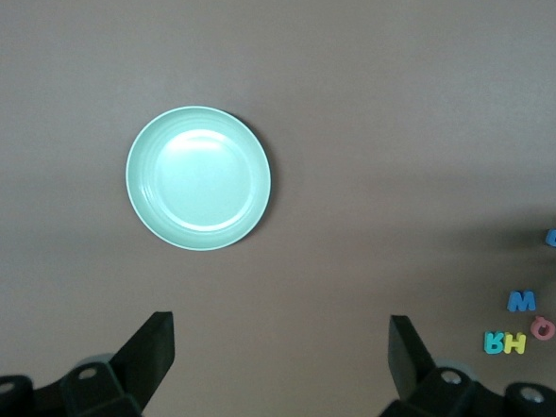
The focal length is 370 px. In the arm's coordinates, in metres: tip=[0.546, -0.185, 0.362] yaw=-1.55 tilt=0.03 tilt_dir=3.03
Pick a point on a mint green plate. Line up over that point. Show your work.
Mint green plate: at (198, 174)
Spot straight below the gripper: (299, 206)
Gap right in the picture ~ -0.141 m
Gap up in the picture ~ 0.050 m
Picture right, in the arm's axes = (cos(yaw), sin(yaw)) = (cos(-1.55), sin(-1.55)) = (0.021, -1.000)
Picture up, in the arm's axes = (-sin(yaw), cos(yaw)) = (1.000, 0.021)
Move = gap right * picture right + gap up * picture up = -0.141 * (0.021, -1.000) + 0.050 * (1.000, 0.021) = (0.047, 0.142) m
Goal = tip + move = (0.546, -0.185) + (0.047, 0.142) = (0.593, -0.043) m
Length of the move = sqrt(0.047**2 + 0.142**2) = 0.150 m
Lined up already (within 0.02 m)? 0.150 >= 0.02, so no
